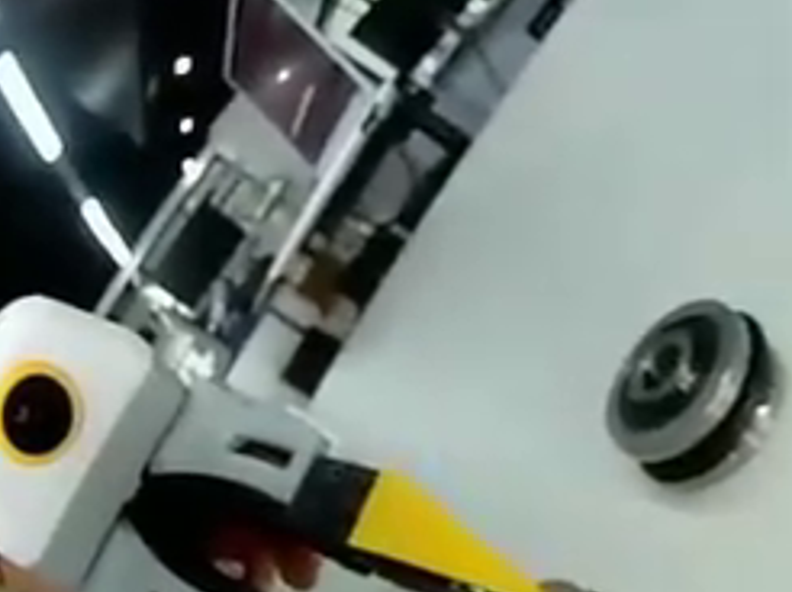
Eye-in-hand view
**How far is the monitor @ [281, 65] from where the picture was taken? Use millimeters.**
approximately 805 millimeters

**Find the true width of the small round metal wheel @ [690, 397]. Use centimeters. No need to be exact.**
approximately 4 centimeters

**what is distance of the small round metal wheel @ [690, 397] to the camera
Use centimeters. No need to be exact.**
approximately 14 centimeters

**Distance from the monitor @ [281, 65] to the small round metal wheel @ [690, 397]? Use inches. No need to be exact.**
approximately 32 inches

